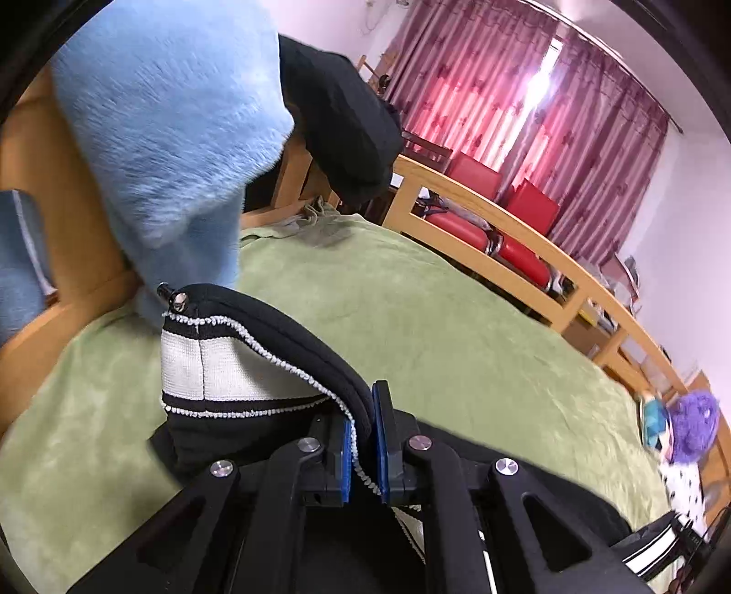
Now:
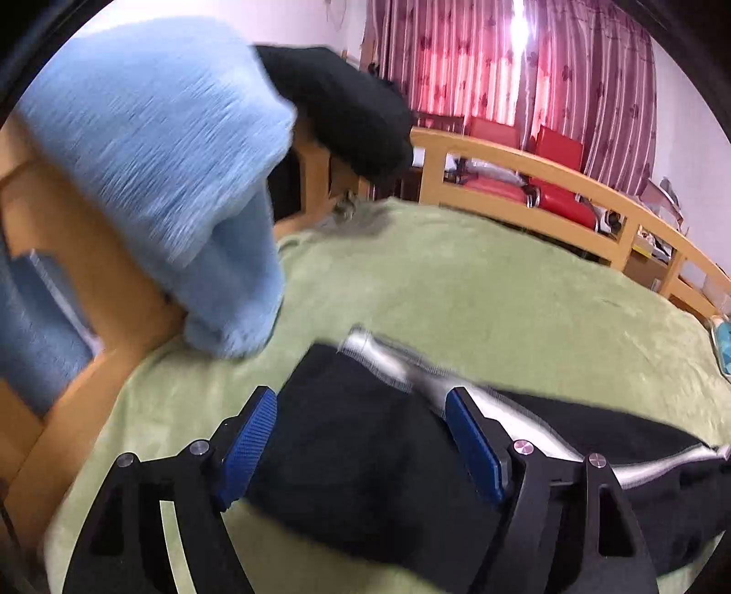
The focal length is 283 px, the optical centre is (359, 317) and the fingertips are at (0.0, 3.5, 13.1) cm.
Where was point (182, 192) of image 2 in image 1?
[176, 180]
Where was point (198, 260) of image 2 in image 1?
[170, 242]
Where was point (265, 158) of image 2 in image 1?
[255, 168]
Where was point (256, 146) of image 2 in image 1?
[251, 153]
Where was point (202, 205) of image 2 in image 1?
[189, 197]
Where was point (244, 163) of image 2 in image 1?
[237, 167]
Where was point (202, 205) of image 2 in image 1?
[190, 197]
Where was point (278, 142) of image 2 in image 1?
[271, 153]
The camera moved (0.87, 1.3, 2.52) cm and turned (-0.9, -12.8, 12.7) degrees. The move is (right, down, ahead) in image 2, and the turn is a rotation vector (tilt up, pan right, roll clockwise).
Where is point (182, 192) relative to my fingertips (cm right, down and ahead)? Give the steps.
Match in image 1: (176, 180)
Lens distortion: too large to triangulate
Depth by eye ≈ 17.4 cm
Right of the camera ≈ -14.0 cm
Down from the camera ≈ -9.9 cm
From the fingertips = (right, down, depth) − fingertips = (-14.0, -9.9, 17.4) − (0.0, 3.5, 13.1) = (-14.0, -13.4, 4.3) cm
Is that point where the fingertips would close? no
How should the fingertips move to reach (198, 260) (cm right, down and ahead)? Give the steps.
Match in image 1: (170, 242)
Lens distortion: too large to triangulate
Depth by eye ≈ 27.7 cm
Right of the camera ≈ -18.1 cm
Down from the camera ≈ -6.5 cm
From the fingertips = (right, down, depth) − fingertips = (-18.1, -6.5, 27.7) − (0.0, 3.5, 13.1) = (-18.1, -10.0, 14.6) cm
Is that point where the fingertips would close? no
